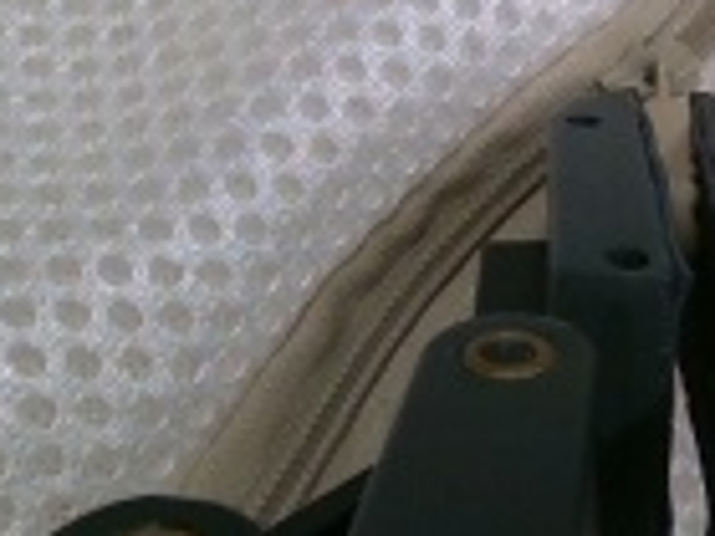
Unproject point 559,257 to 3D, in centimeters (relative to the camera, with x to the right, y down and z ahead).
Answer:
(1.4, -0.1, 7.7)

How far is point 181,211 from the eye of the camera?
0.10m

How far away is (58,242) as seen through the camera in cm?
9.8

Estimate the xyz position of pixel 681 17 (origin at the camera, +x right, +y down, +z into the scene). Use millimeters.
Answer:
(34, -26, 112)

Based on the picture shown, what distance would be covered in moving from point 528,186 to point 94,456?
0.143 ft

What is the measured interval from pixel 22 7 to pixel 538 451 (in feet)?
0.23

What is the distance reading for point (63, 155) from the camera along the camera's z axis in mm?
101

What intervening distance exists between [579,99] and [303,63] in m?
0.03

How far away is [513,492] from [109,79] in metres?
0.06

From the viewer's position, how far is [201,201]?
97 mm

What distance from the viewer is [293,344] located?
0.325ft

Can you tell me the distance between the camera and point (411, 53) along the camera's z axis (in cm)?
10.0

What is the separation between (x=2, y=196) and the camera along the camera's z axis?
0.327 feet

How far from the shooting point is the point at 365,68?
9.9cm

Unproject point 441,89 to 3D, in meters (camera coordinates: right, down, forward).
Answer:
(0.008, -0.016, 0.101)

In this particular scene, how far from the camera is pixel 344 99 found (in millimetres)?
99

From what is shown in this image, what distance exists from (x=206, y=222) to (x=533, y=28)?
35 millimetres

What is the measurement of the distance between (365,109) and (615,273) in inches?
1.30
